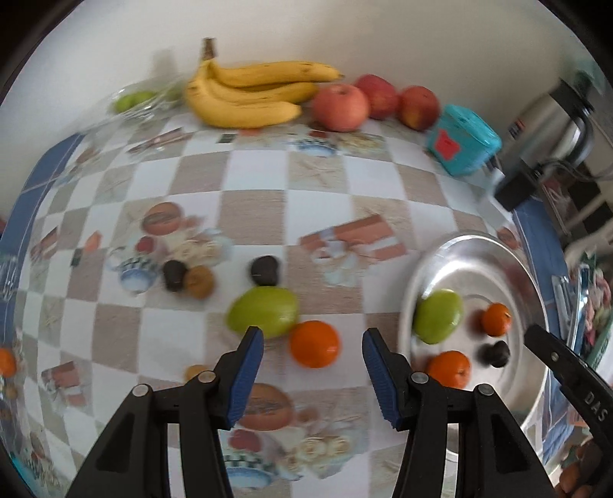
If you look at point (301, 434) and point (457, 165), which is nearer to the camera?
point (301, 434)

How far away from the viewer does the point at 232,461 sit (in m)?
0.13

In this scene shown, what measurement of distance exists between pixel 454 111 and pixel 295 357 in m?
0.34

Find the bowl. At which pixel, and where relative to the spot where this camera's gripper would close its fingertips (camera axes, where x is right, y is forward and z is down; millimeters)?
(478, 249), offset (183, 78, -57)

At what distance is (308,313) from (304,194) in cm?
11.8

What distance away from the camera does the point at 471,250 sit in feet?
0.68

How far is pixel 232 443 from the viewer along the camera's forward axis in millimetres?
141

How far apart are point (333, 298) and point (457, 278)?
0.14 m

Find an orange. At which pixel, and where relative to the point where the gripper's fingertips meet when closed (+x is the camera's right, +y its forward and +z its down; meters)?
(314,343), offset (0.003, 0.022, 0.015)

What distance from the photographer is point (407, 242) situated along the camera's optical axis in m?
0.22

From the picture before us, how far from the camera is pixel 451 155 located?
256mm

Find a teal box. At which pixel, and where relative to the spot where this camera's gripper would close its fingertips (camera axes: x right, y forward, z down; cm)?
[462,139], offset (19.7, 9.3, -20.4)

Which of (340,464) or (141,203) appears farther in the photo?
(141,203)

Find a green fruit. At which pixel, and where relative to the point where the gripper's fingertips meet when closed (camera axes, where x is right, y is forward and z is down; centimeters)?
(264, 315), offset (-3.0, 2.2, -0.4)

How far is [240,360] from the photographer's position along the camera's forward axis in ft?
0.28

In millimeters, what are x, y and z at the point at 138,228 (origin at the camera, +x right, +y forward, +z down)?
(-182, 199, -44)

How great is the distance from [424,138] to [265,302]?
13.73 inches

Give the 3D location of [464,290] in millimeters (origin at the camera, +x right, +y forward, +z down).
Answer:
(164, 211, 22)

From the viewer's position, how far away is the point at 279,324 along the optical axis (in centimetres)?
15.3

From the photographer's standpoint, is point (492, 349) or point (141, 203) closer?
point (492, 349)

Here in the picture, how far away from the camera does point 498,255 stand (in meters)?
0.21
